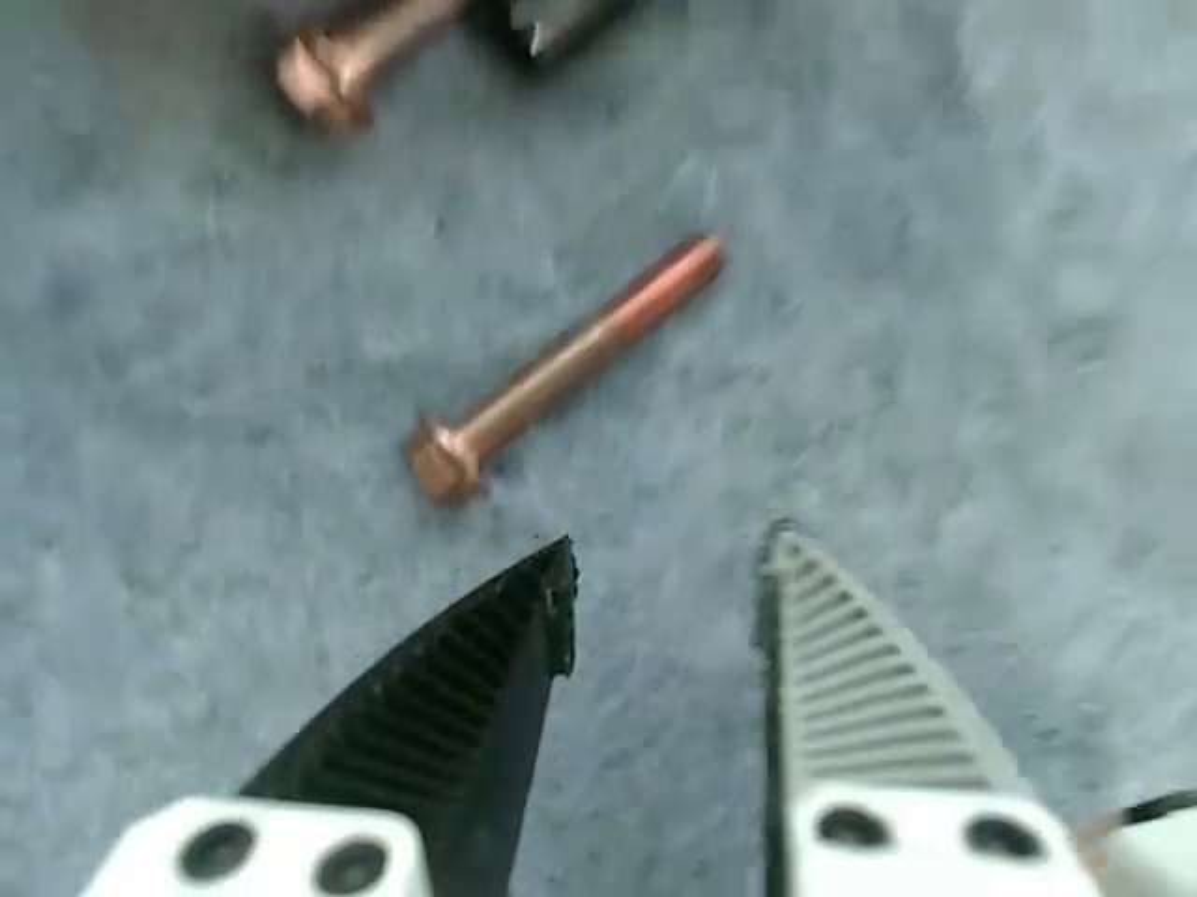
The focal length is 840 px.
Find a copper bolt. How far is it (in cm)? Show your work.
Pixel: (446, 456)
Endpoints: (417, 481), (691, 237)
Apparent size = sqrt((691 - 417)**2 + (481 - 237)**2) = 367 px
Actual size ~ 7.5 cm
Distance = focal length * actual size / apparent size = 840 * 7.5 / 367 = 17.2 cm
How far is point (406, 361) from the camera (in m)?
0.168
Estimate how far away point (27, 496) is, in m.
0.156
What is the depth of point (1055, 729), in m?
0.206
